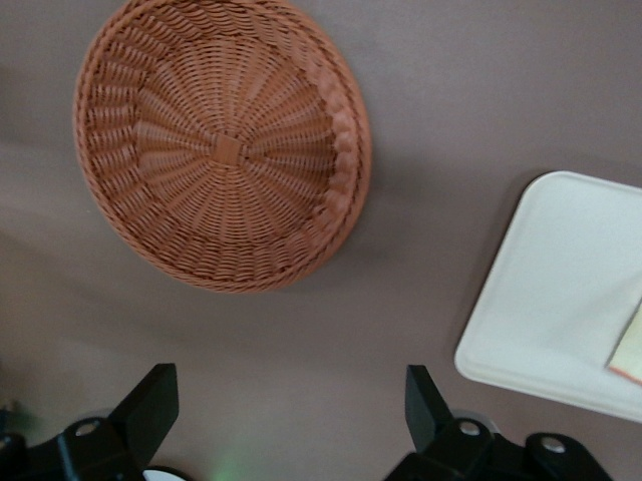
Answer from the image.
Aim at the reddish-brown wicker basket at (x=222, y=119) image vertical direction - Up.
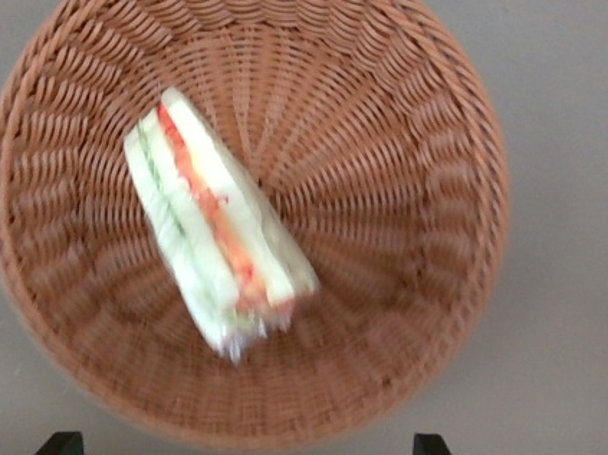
Aim at the reddish-brown wicker basket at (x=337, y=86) image vertical direction - Up.
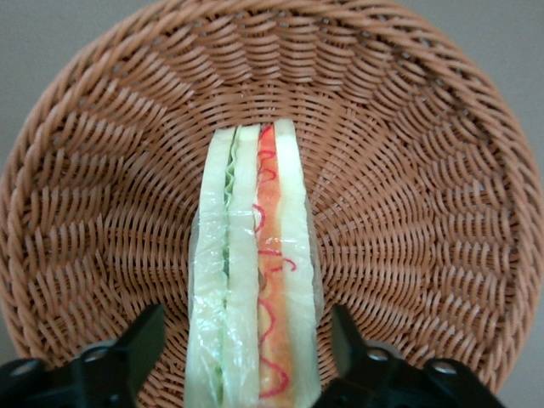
Aim at the reddish-brown wicker basket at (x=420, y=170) image vertical direction - Up.
